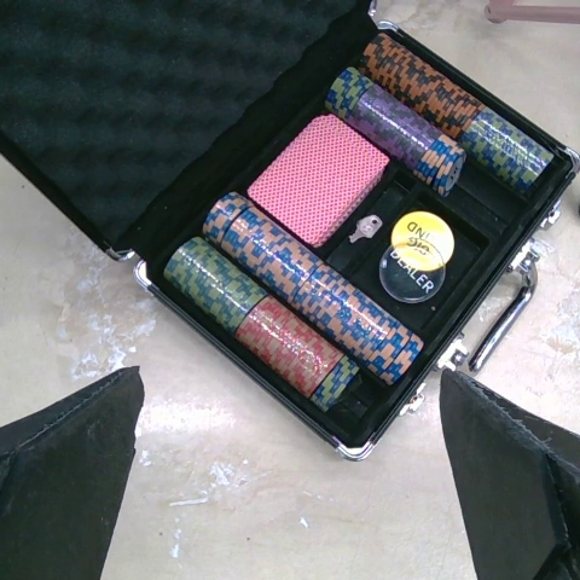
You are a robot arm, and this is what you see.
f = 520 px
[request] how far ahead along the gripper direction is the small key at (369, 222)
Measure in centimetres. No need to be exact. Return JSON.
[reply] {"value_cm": 24}
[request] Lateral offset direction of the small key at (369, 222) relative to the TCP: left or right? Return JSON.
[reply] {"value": "right"}
